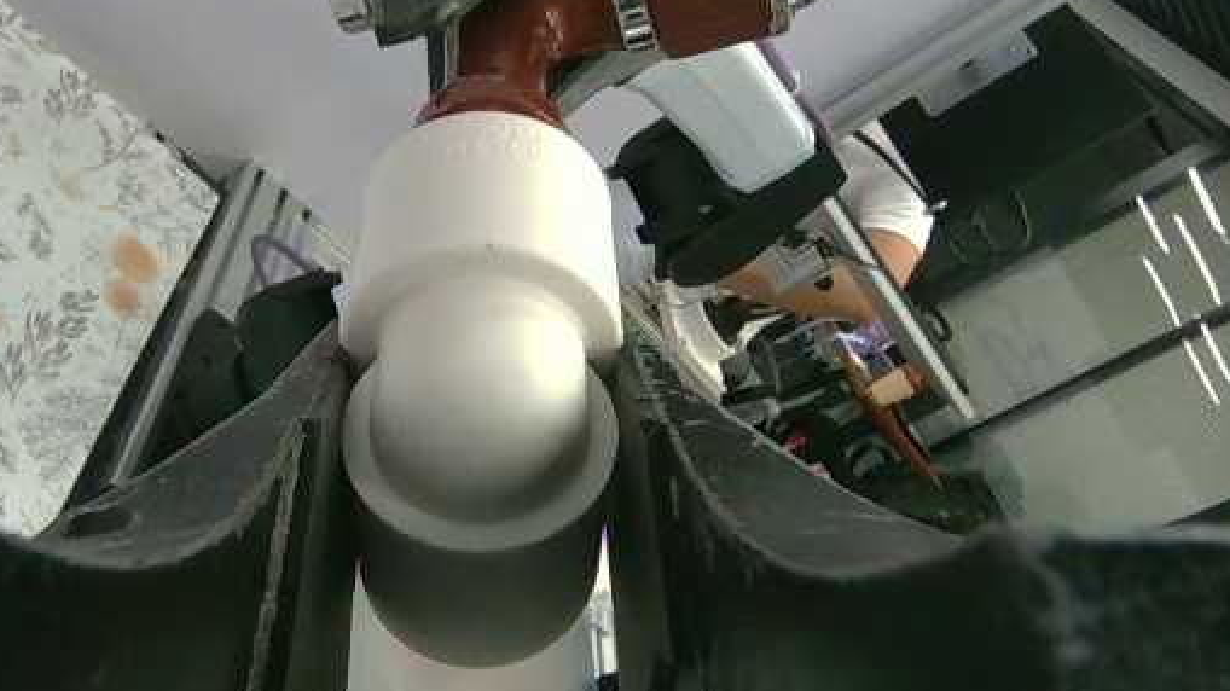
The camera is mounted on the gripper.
How big is the white elbow fitting along its longest side? Report lengths in mm.
Answer: roughly 71 millimetres
